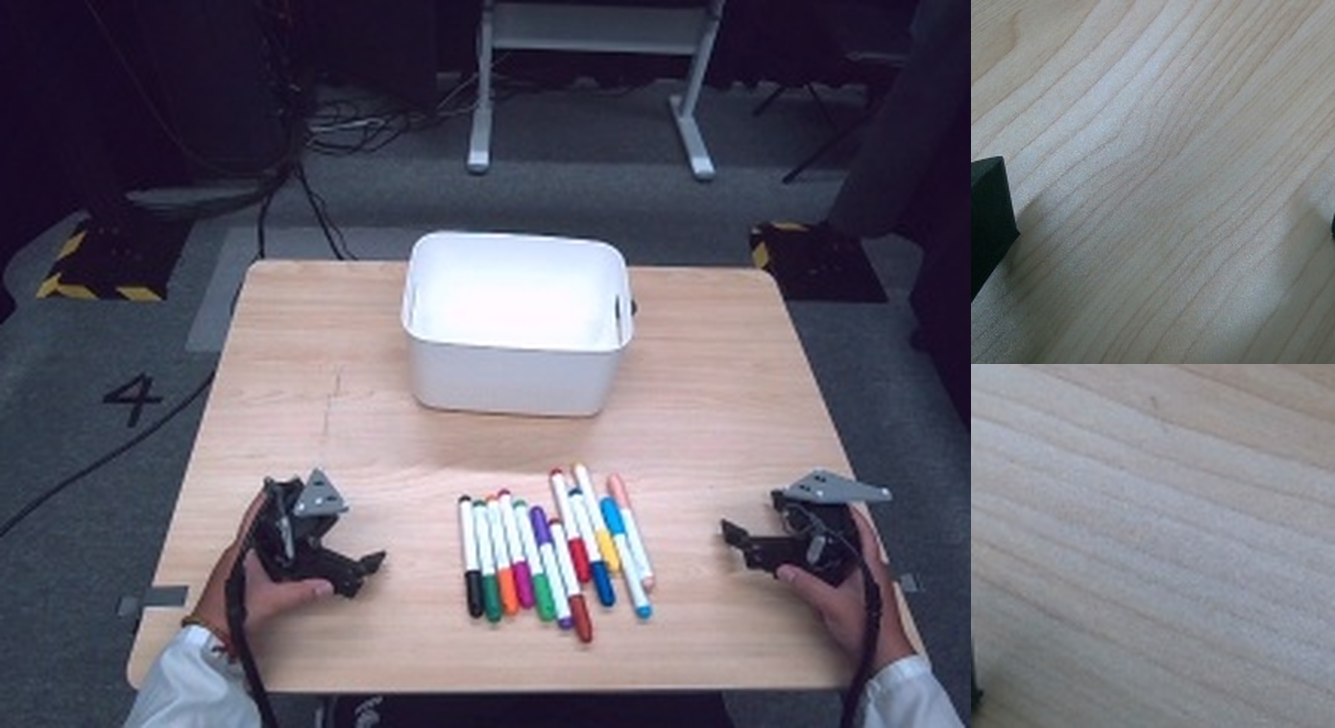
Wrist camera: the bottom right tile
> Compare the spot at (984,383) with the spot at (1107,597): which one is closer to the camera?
the spot at (1107,597)
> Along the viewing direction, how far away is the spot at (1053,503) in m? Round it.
~0.12 m
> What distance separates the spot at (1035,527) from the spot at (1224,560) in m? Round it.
~0.03 m
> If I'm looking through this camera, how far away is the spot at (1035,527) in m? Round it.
~0.12 m
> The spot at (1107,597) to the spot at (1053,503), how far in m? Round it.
~0.02 m
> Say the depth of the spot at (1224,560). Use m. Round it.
~0.11 m
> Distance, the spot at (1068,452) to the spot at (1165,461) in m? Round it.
~0.02 m
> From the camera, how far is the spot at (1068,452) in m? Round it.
~0.12 m
